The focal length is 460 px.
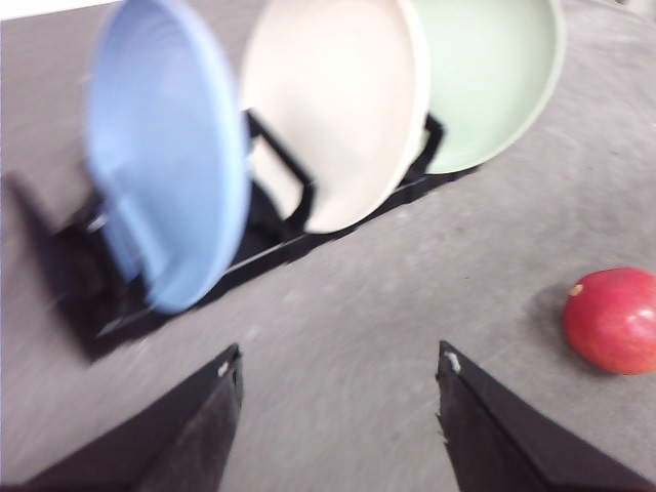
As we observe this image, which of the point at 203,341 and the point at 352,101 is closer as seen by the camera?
the point at 203,341

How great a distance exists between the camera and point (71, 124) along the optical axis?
468mm

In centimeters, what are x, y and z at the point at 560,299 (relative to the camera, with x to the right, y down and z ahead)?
(19.2, 4.8, 41.2)

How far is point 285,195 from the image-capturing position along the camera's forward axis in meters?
0.41

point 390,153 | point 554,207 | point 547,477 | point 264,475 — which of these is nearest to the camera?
point 547,477

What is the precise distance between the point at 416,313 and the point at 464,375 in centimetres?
28.0

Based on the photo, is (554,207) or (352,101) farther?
(554,207)

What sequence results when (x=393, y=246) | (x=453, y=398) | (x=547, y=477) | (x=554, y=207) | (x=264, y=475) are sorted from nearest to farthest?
(x=547, y=477)
(x=453, y=398)
(x=264, y=475)
(x=393, y=246)
(x=554, y=207)

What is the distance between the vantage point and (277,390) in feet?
1.09

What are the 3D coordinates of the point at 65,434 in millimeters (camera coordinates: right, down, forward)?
(-176, 121, 298)

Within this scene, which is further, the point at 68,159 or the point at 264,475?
the point at 68,159

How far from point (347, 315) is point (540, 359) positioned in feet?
0.52

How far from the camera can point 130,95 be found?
352 mm

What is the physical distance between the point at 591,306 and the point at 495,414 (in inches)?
11.89

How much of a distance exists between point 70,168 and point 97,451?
0.43 metres

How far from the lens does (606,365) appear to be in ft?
1.15

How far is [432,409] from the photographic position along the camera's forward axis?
0.34m

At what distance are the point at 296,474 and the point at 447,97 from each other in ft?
1.22

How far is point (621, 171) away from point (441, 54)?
0.820 feet

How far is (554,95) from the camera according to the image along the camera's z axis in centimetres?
61.4

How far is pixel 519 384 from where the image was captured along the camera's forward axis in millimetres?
357

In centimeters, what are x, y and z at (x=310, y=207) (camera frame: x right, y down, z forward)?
(-2.5, -3.0, 37.5)

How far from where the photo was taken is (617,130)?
22.90 inches
